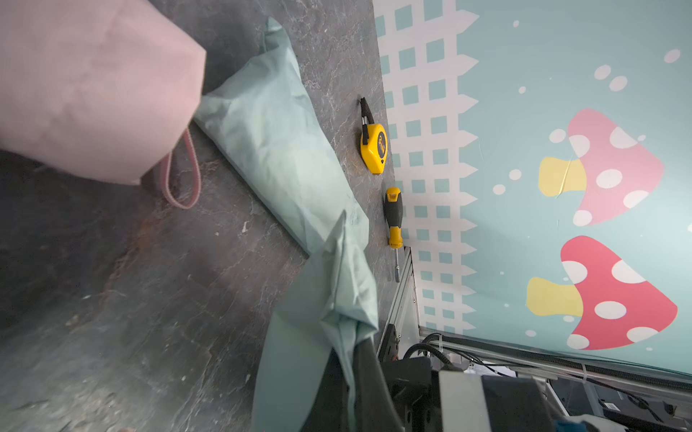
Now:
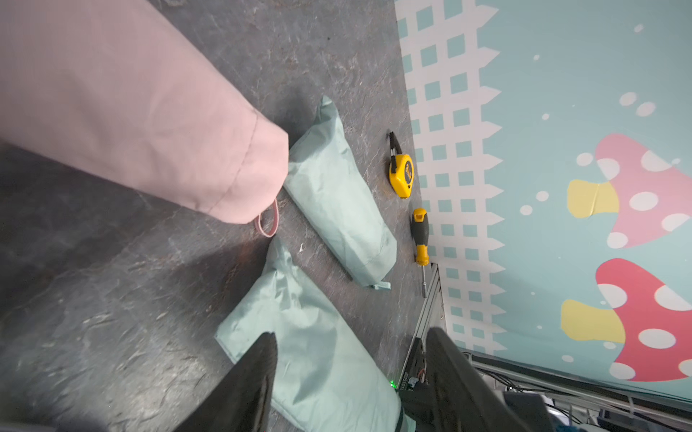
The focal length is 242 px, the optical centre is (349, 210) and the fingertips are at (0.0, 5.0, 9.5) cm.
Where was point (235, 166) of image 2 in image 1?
[75, 66]
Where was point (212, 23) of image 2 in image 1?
out of view
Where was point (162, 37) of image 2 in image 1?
out of view
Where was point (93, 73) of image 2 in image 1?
out of view
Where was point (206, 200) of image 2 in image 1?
[17, 129]
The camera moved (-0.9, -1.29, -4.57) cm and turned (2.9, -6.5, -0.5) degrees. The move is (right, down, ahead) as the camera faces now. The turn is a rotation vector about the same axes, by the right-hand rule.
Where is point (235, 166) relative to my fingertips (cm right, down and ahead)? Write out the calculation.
Match in image 1: (75, 66)
Lens distortion: small
With the camera's turn undone = (75, 66) rotated by (-2.9, 6.5, 0.5) degrees = (138, 94)
Shift in x = 138 − 235 = -97 px
Pixels from centre = 138 − 349 = -211 px
Depth = (focal length × move right − pixels from centre × move ahead) / shift = (242 × (-0.9) − (-211) × (-4.57)) / (-97) = (-217.8 − 964.27) / (-97) = -1182.07 / (-97) = 12.2 cm
Right of the camera = (x − centre x) × depth / focal length = (235 − 349) × 12.2 / 242 = -5.7 cm
Down from the camera = (y − centre y) × depth / focal length = (166 − 210) × 12.2 / 242 = -2.2 cm
From the fingertips = (right, down, depth) − fingertips = (-5.7, -2.2, 12.2) − (0.0, 5.0, 9.5) = (-5.7, -7.2, 2.7) cm
Would closing now pinch that exact spot? no
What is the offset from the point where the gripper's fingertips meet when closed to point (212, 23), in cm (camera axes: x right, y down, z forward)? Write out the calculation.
Match in image 1: out of view, so can't triangulate
Estimated depth ≈ 15.2 cm
Right of the camera ≈ -8.7 cm
Down from the camera ≈ -11.0 cm
From the fingertips = (right, down, depth) − fingertips = (-8.7, -11.0, 15.2) − (0.0, 5.0, 9.5) = (-8.7, -16.0, 5.7) cm
Would closing now pinch that exact spot? no
